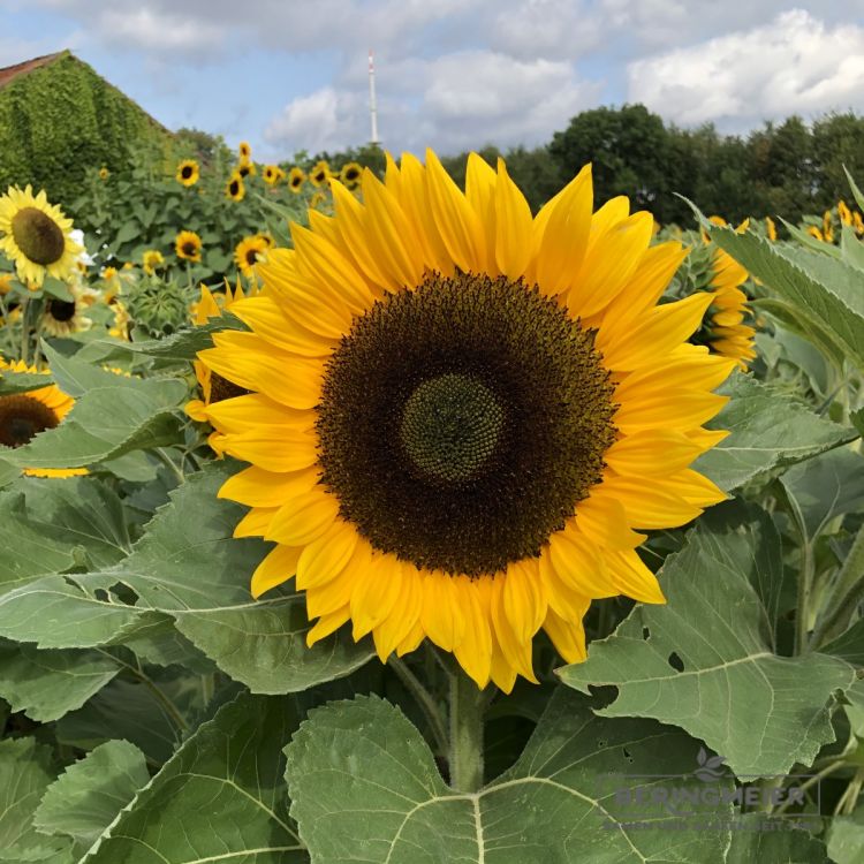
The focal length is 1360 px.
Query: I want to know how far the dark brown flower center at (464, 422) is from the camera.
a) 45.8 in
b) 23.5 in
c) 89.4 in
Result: b) 23.5 in
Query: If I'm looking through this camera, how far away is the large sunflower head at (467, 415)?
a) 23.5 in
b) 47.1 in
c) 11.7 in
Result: a) 23.5 in
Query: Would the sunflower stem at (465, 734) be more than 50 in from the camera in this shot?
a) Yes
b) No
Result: b) No
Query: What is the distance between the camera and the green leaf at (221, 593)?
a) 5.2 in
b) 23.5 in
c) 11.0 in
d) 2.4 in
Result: b) 23.5 in
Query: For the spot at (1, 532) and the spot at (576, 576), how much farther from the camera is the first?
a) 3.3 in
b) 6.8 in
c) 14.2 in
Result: b) 6.8 in
